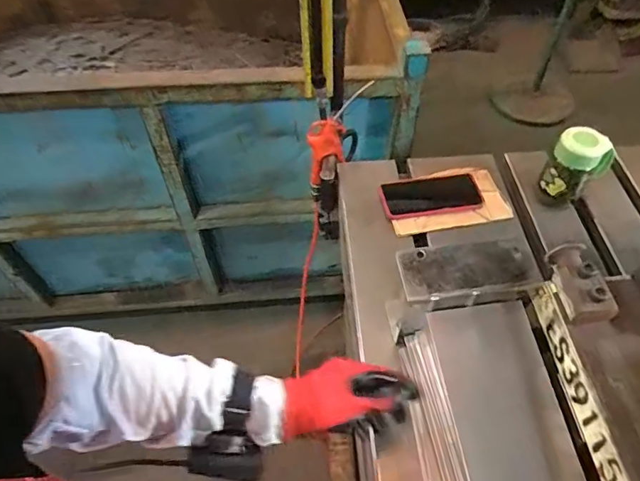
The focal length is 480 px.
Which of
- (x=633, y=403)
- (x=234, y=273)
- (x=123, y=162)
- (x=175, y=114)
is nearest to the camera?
(x=633, y=403)

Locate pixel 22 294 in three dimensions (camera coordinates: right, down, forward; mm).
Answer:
(-985, 179, 1591)

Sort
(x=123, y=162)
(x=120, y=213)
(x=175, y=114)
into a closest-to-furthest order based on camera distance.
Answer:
(x=175, y=114)
(x=123, y=162)
(x=120, y=213)

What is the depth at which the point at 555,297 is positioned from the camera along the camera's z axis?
55.9 cm

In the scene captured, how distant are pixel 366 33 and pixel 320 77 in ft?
2.036

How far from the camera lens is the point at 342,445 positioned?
1285mm

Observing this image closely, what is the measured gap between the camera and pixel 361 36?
53.82 inches

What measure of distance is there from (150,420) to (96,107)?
2.713ft

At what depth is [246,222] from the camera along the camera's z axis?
1377mm

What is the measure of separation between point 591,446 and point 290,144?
0.944m

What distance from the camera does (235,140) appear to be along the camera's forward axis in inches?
47.33

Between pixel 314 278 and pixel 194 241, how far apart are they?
0.517 m

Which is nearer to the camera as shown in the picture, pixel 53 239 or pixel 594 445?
pixel 594 445

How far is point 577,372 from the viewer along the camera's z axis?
51.6 cm

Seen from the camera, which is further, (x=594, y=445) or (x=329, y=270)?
(x=329, y=270)

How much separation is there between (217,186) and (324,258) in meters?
0.498

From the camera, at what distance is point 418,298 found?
56.1cm

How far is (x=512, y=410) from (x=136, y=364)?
0.445 meters

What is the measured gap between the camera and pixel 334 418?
1.520ft

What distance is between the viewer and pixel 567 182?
0.768 m

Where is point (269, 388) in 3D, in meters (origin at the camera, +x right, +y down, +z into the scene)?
(-0.050, 0.146, 0.471)

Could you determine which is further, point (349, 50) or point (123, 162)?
point (349, 50)

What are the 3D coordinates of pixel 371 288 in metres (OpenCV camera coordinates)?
(0.094, 0.089, 0.883)
